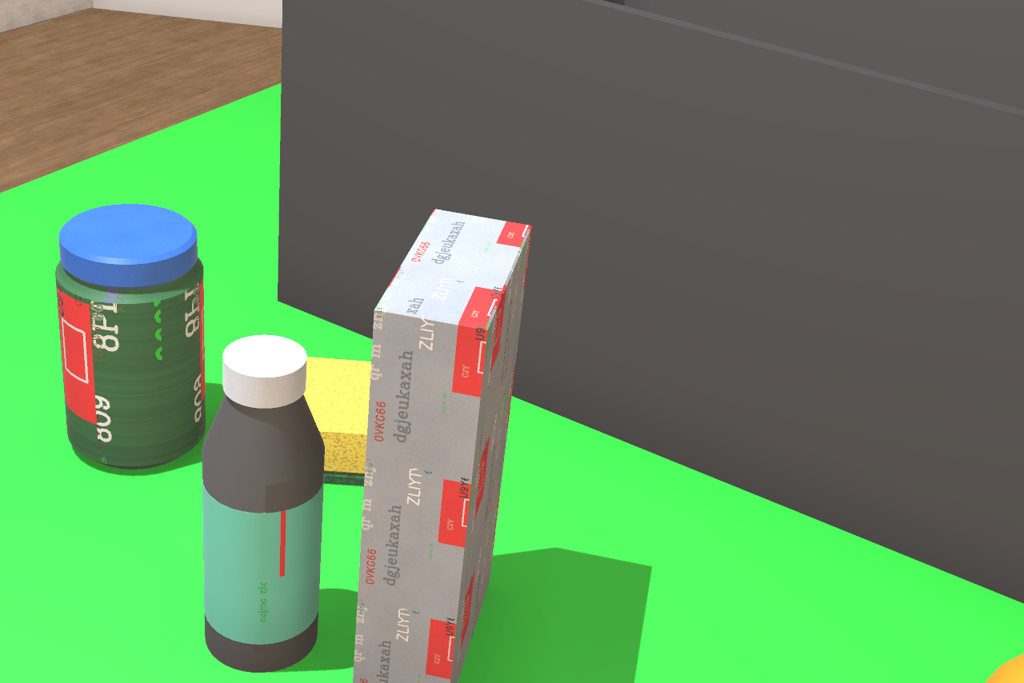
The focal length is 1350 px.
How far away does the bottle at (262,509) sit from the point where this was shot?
roughly 0.496 m
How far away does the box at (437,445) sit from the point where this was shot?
roughly 0.464 m
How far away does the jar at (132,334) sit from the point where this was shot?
roughly 0.599 m
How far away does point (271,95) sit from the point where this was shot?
roughly 1.089 m
